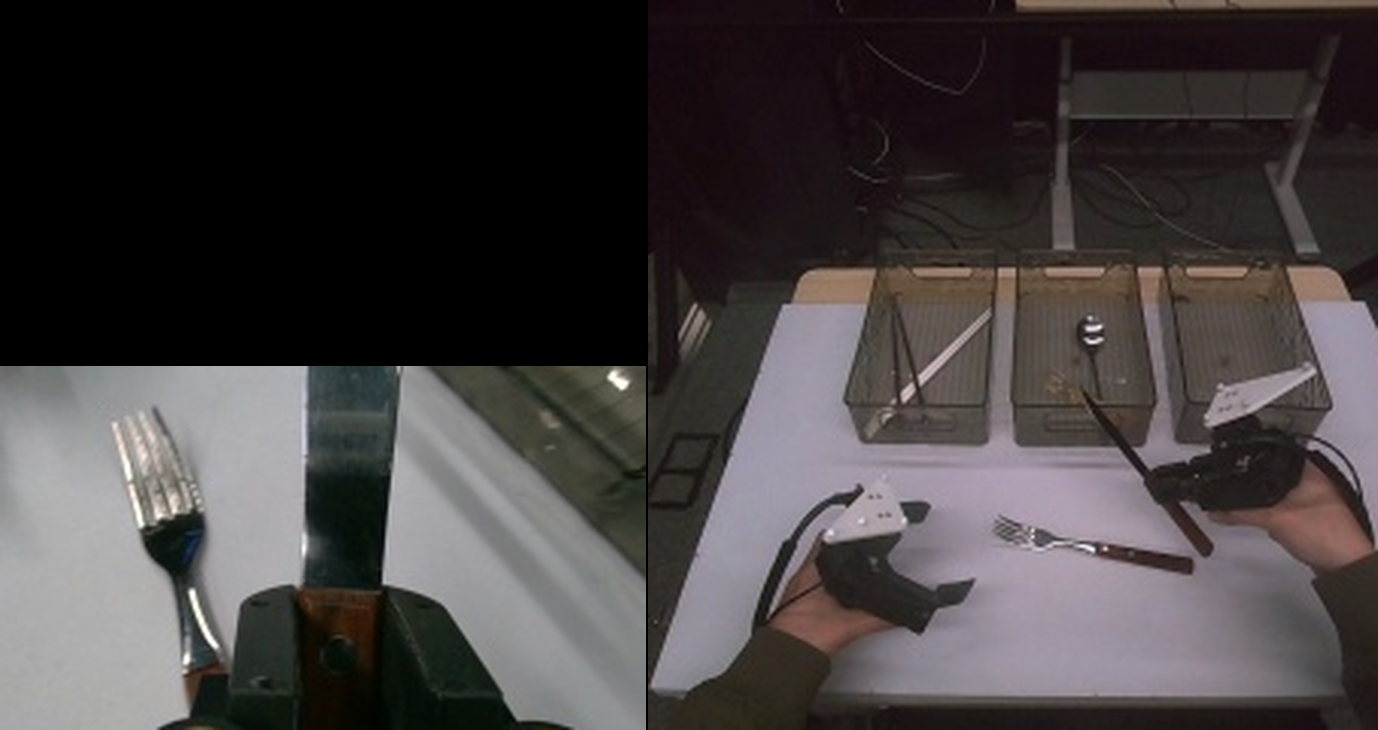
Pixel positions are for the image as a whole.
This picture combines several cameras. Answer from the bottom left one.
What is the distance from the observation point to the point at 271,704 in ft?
0.229

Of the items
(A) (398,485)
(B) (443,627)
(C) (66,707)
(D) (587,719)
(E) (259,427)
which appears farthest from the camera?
(E) (259,427)

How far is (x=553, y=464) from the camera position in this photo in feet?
0.686

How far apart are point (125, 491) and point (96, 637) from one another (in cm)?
6.2

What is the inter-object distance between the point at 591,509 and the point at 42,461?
206 millimetres

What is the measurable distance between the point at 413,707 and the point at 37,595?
18.4cm

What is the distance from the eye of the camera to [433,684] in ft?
0.237

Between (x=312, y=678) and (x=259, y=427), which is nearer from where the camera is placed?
(x=312, y=678)

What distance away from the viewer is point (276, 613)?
0.091 metres

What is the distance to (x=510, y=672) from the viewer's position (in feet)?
0.603

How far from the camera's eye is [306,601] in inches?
3.70

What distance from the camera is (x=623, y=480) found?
0.182 meters

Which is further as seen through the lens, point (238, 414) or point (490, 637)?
point (238, 414)

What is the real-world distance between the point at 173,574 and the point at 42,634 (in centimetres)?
5.0

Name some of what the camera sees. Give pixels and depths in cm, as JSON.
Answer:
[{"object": "blade", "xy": [350, 414], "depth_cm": 9.0}, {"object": "handle", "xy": [342, 681], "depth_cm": 9.1}]

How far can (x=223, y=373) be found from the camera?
0.896 ft

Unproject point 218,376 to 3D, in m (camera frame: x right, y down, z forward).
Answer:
(-0.045, -0.072, 0.273)

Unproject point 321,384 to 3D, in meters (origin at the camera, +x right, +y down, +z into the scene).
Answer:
(0.000, -0.022, 0.089)
